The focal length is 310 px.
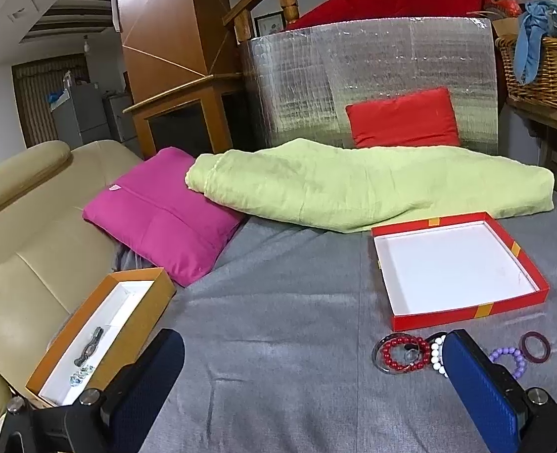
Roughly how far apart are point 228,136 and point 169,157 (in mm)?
335

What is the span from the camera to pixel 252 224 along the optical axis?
0.761 meters

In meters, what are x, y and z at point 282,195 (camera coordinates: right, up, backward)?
(0.008, 0.068, -0.673)

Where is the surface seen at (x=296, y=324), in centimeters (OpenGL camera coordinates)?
(2.7, -15.2, -45.5)

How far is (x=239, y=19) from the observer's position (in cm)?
109.7

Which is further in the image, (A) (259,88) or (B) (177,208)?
(A) (259,88)

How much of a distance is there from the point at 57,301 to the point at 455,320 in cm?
78.8

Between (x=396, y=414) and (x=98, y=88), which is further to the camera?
(x=98, y=88)

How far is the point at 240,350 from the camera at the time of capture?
1.410 ft

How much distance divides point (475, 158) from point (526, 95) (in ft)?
1.102

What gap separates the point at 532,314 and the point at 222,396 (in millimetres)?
469

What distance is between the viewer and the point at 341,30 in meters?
0.967

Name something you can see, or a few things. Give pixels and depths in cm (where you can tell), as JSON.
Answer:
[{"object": "shallow red box", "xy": [470, 313], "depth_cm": 35.4}, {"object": "pink cushion", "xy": [163, 214], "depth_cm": 68.5}, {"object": "orange box", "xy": [133, 301]}, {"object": "dark maroon ring", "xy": [535, 346]}, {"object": "beige sofa", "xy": [5, 261]}]

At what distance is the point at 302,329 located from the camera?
0.440 metres

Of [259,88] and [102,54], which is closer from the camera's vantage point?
[259,88]

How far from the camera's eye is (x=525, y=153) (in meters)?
0.963

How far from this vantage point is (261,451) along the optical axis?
0.282 m

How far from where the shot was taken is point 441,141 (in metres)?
0.952
